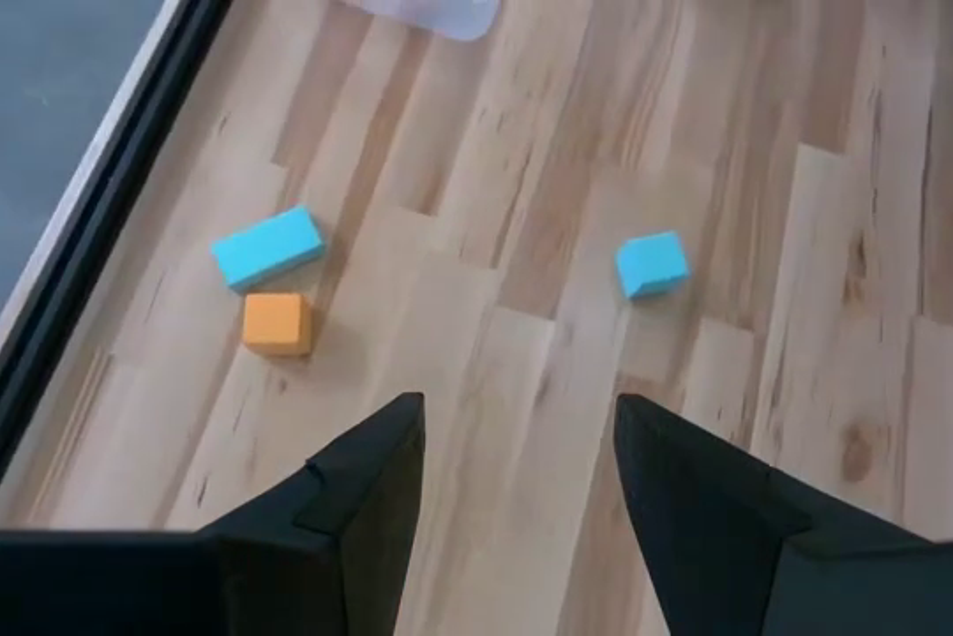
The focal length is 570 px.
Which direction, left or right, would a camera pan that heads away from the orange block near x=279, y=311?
right

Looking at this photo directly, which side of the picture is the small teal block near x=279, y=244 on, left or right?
left

